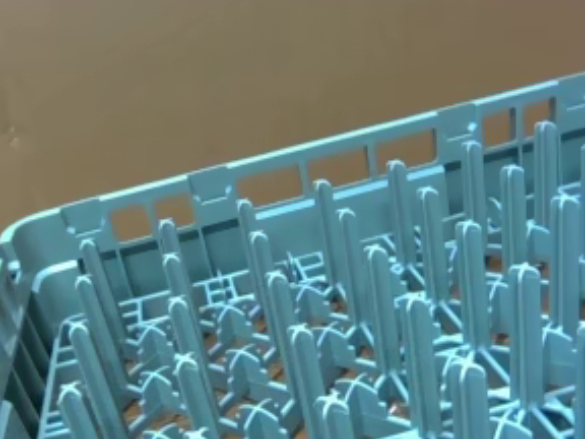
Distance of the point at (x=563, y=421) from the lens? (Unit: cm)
32.7
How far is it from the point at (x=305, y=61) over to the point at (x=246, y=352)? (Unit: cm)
29.1
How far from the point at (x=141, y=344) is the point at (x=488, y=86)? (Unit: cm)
38.8
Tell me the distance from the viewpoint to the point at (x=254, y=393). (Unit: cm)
38.6
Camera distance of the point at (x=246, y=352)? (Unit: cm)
39.2
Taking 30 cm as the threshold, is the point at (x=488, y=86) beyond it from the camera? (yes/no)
Yes
